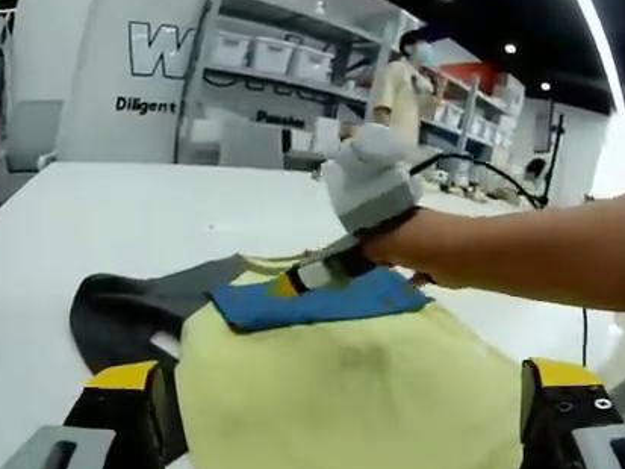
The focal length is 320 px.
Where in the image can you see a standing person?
(401, 88)

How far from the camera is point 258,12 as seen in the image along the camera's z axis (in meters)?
2.085

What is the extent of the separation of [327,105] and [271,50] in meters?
1.187

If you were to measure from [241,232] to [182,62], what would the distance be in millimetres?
2368

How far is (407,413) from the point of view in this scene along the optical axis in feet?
0.790

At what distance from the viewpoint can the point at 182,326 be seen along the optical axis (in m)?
0.301

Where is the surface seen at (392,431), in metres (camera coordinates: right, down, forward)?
(0.061, 0.163, 0.221)

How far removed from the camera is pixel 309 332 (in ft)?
1.110

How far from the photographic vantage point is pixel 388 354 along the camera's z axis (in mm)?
319

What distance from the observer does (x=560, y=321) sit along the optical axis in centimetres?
41.8

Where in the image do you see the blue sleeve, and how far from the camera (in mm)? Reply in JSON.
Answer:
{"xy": [318, 300], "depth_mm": 398}

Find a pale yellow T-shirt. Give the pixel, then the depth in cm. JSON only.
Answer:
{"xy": [356, 421], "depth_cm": 22.9}

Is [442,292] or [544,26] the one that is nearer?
[442,292]

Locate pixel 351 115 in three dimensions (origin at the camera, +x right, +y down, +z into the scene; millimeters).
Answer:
(403, -1269, 3251)

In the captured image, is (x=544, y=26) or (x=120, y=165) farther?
(x=544, y=26)

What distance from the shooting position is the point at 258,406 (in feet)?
0.757

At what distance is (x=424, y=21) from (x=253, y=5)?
262.5 centimetres

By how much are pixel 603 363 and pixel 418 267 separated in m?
0.386

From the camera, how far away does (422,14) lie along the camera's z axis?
3.226 meters

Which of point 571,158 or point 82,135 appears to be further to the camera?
point 571,158
